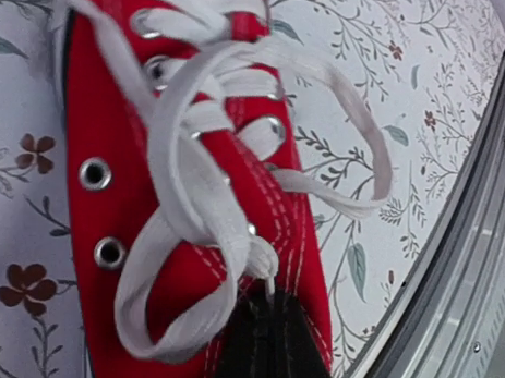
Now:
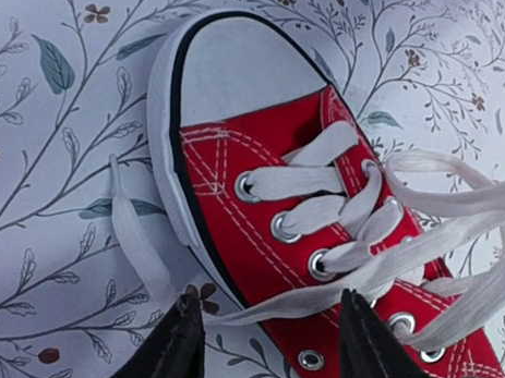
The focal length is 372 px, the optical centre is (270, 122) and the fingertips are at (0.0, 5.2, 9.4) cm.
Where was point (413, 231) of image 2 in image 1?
[283, 115]
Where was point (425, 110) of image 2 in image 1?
[334, 37]
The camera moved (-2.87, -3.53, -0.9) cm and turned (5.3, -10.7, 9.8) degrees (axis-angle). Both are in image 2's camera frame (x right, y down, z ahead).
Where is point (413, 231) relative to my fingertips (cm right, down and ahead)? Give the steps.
Same point in image 1: (283, 115)
Lens distortion: too large to triangulate
Depth by eye ≈ 12.4 cm
Right of the camera ≈ 5.2 cm
Down from the camera ≈ 4.0 cm
Offset = (right, down, depth) − fingertips = (5.2, 4.0, 12.4) − (0.0, 5.2, 9.4) = (5.2, -1.2, 3.0) cm
Would closing now pinch that exact spot? no
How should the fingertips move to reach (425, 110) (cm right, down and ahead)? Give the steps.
Same point in image 1: (334, 37)
Lens distortion: small
Corrected for the turn = (334, 37) rotated by (-5.3, 10.7, -9.8) degrees = (393, 53)
Disparity in y = 53 − 110 = -57 px
Pixels from centre = 53 − 122 = -69 px
Depth = (focal length × move down − pixels from centre × move ahead) / disparity = (372 × (-3.53) − (-69) × (-0.9)) / (-57) = (-1313.16 − 62.1) / (-57) = -1375.26 / (-57) = 24.1 cm
Right of the camera ≈ 10.6 cm
Down from the camera ≈ -0.8 cm
Offset = (right, down, depth) − fingertips = (10.6, -0.8, 24.1) − (0.0, 5.2, 9.4) = (10.6, -6.0, 14.7) cm
Would closing now pinch that exact spot? no
